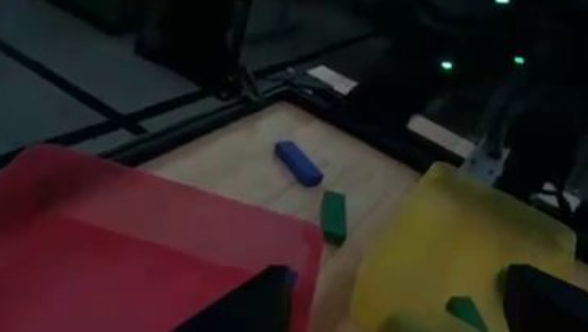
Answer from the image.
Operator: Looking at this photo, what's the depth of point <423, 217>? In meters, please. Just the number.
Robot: 0.604
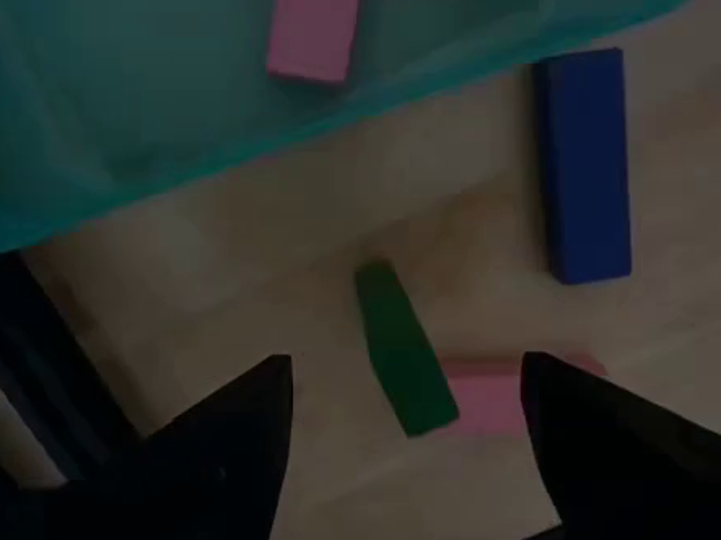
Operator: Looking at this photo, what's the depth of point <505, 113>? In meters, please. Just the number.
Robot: 0.179
